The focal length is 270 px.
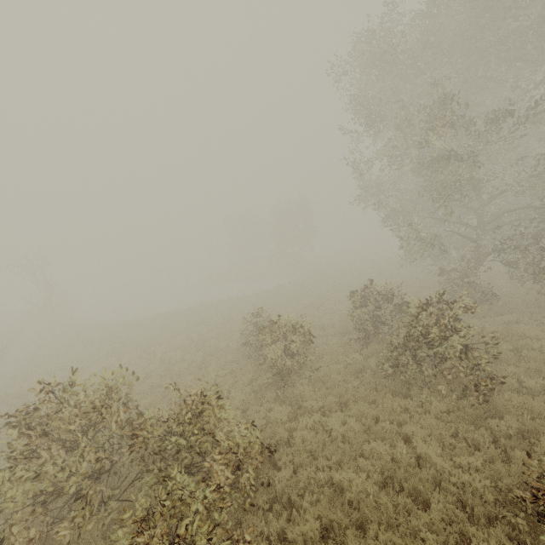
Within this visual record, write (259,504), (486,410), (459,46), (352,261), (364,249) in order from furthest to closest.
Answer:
(364,249) > (352,261) > (459,46) > (486,410) > (259,504)

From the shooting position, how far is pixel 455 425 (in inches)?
273

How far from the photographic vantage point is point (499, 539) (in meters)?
4.49

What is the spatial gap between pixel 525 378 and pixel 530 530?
492 cm

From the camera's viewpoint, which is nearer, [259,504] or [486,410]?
[259,504]

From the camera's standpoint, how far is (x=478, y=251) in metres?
16.4

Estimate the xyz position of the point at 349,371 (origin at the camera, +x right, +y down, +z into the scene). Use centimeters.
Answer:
(288, 371, 1019)

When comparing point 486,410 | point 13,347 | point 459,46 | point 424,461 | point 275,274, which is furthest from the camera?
point 275,274

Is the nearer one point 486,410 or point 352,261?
point 486,410

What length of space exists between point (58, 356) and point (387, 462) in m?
21.9

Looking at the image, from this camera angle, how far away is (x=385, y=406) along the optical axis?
7773 mm

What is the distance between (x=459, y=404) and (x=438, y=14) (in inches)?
680

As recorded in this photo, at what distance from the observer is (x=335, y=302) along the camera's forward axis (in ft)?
66.7

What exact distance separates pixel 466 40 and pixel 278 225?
3073 cm

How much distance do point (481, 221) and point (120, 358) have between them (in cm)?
2305

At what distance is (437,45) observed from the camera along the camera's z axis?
501 inches

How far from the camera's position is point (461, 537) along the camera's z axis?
485cm

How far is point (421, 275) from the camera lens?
79.0 ft

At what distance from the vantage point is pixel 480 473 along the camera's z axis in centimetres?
566

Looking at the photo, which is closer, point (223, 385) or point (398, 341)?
point (398, 341)

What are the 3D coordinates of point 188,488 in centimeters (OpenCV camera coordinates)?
(-131, 338, 427)

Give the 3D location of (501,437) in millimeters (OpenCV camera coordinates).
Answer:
(5589, 4013, 6637)
